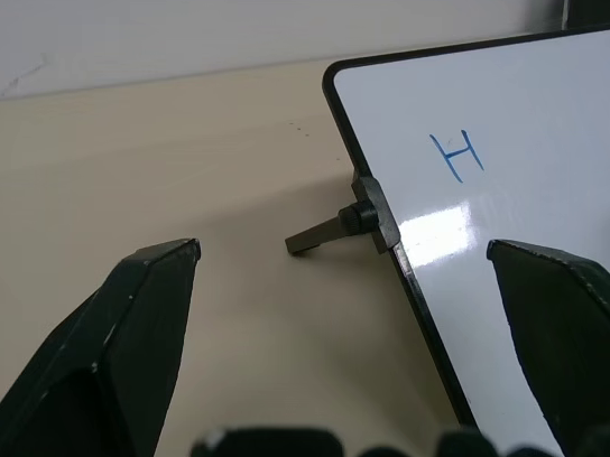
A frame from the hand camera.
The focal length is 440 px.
**Question:** In this image, is the small black knob at (359, 216) over 10 centimeters away from the camera?
1) Yes
2) No
**Answer:** 1

**Question:** How far are the small black knob at (359, 216) and pixel (419, 105) from each other?
1) 3.5 centimeters
2) 7.0 centimeters
**Answer:** 2

**Question:** Could you estimate how far pixel (389, 187) is from the camera?
1) 19.3 centimeters
2) 6.1 centimeters
3) 34.4 centimeters
4) 10.9 centimeters
**Answer:** 1

**Question:** Depth of pixel (409, 406) from the viewer?
1) 81.0 centimeters
2) 21.4 centimeters
3) 41.6 centimeters
4) 11.0 centimeters
**Answer:** 2

**Question:** dist pixel (362, 307) to pixel (20, 75)?
1) 20.8 centimeters
2) 40.4 centimeters
**Answer:** 2

